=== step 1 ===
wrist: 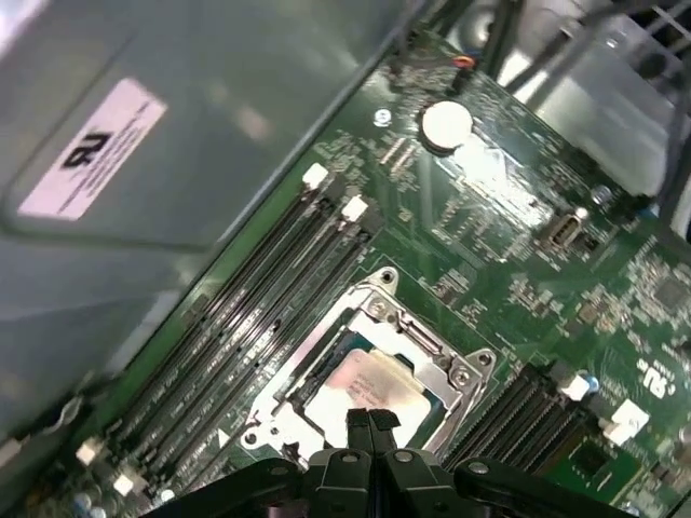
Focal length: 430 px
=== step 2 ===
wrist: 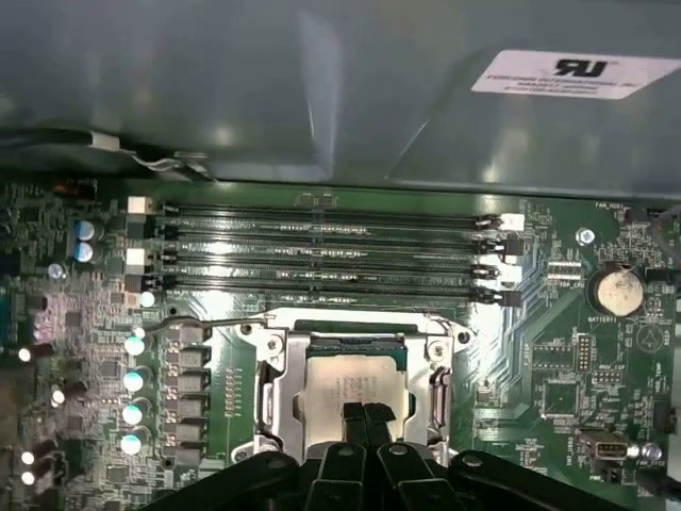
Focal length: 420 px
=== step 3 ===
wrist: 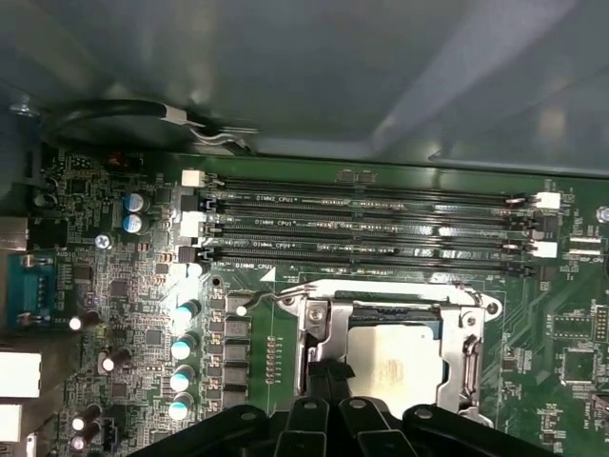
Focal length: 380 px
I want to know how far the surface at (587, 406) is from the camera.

18 centimeters from the camera.

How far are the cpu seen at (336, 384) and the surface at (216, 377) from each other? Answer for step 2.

Looks like 5 centimeters.

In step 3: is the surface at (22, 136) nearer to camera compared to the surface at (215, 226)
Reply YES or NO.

YES

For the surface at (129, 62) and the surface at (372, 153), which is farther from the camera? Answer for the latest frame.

It would be the surface at (372, 153).

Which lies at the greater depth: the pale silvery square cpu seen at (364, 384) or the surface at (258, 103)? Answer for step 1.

My answer is the pale silvery square cpu seen at (364, 384).

